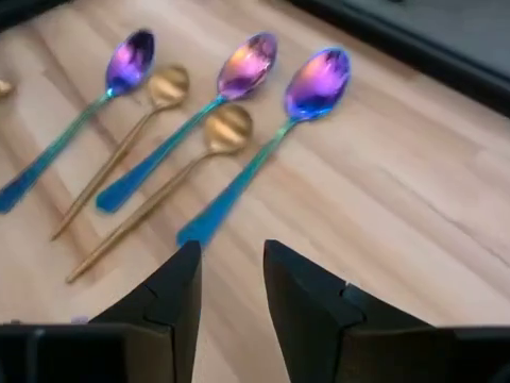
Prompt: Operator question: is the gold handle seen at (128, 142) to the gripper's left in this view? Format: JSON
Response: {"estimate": true}

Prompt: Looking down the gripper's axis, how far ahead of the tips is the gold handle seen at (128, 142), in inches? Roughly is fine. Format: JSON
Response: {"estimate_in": 7}

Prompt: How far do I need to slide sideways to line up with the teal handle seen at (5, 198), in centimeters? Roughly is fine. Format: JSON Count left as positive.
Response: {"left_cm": 16}

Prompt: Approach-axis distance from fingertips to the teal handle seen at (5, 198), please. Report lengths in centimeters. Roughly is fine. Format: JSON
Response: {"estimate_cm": 15}

